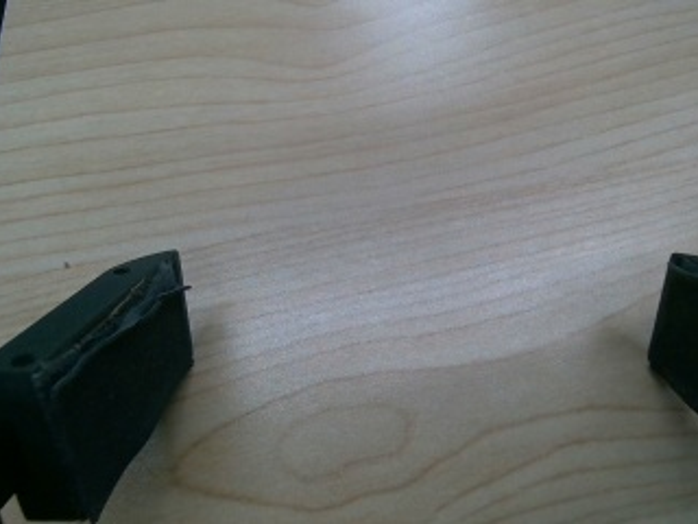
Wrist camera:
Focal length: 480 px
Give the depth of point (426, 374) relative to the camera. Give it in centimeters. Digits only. 10.1
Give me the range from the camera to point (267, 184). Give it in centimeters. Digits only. 12.3
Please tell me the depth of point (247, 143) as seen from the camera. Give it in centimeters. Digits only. 12.9
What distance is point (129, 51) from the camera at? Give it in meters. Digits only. 0.146
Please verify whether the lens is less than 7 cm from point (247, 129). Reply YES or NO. NO
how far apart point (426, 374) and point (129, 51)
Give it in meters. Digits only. 0.129
